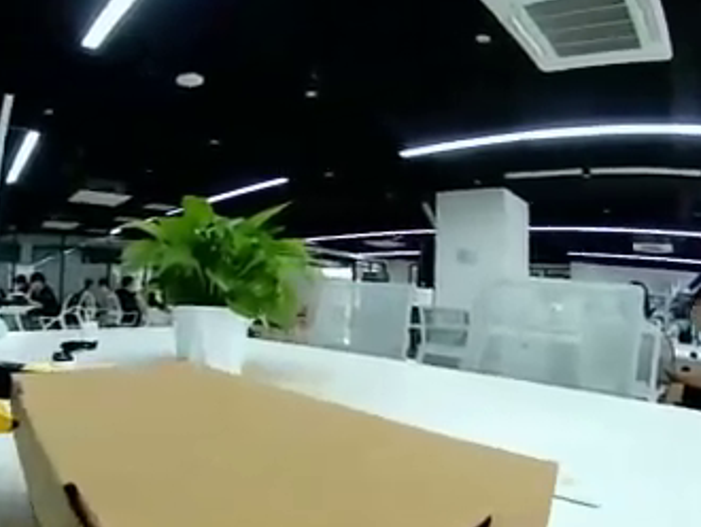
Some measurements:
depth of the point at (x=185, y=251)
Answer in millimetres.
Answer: roughly 757 millimetres
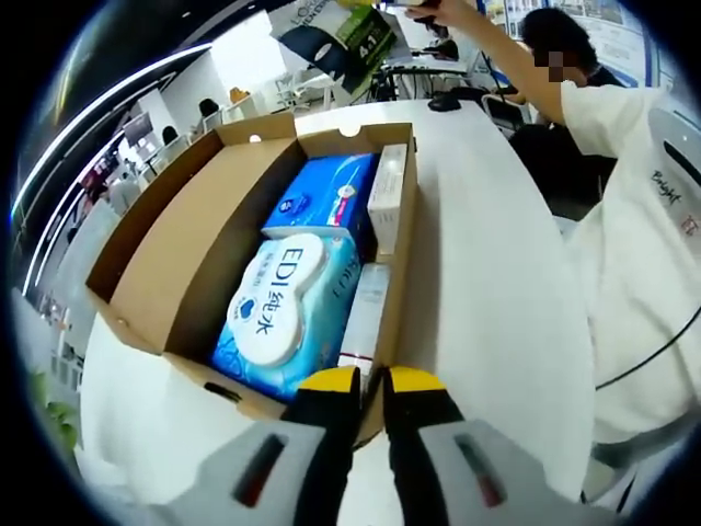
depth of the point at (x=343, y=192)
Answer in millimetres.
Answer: roughly 222 millimetres
